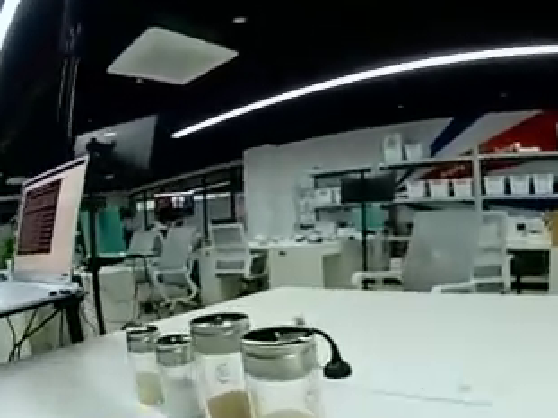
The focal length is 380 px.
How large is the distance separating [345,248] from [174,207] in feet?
8.291

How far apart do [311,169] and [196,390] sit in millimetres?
5231

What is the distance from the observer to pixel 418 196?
5064 millimetres

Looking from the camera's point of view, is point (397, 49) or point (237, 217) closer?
point (397, 49)

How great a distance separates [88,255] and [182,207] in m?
3.439

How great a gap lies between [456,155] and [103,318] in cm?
469.2

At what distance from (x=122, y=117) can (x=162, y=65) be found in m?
1.489

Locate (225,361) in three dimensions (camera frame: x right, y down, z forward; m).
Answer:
(-0.050, 0.127, 0.305)

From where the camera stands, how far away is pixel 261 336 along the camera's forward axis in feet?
0.882

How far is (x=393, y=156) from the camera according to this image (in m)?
5.251

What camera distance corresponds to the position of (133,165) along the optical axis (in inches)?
76.34

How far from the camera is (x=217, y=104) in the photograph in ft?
15.556

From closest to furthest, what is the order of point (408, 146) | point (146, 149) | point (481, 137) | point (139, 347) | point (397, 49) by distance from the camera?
point (139, 347)
point (146, 149)
point (397, 49)
point (481, 137)
point (408, 146)

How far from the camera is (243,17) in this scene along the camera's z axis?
2782mm

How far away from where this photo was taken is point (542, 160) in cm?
392.5

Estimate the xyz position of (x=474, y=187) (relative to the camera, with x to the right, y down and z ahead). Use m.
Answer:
(2.519, -0.340, 4.501)

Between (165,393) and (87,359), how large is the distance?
327mm

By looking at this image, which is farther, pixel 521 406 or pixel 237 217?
pixel 237 217

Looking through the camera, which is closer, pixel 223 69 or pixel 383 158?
pixel 223 69

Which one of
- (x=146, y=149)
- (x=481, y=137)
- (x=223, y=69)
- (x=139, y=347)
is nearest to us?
(x=139, y=347)

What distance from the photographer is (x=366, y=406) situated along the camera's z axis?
0.367 metres

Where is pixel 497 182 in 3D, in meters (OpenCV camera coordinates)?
(2.764, -0.422, 4.301)

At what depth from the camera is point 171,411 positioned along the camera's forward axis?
0.364 metres
